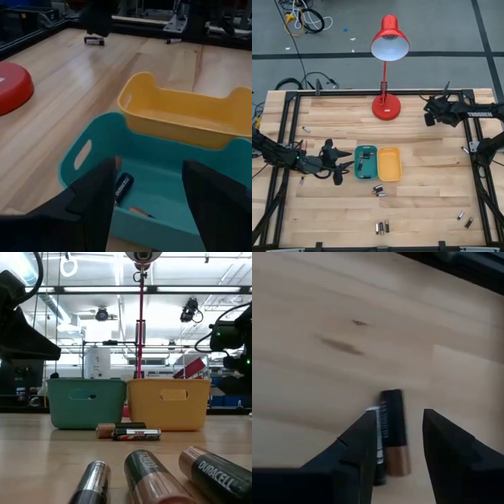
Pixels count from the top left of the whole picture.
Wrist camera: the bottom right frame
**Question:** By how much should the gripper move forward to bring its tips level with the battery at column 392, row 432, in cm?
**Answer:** about 1.5 cm

